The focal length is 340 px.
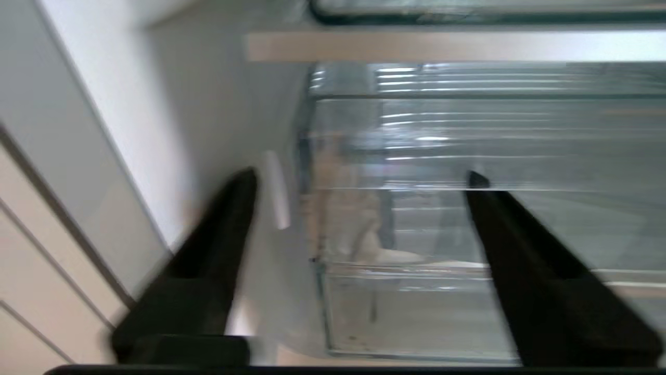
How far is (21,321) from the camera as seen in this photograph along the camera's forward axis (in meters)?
0.19

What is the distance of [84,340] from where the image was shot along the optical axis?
0.671 feet
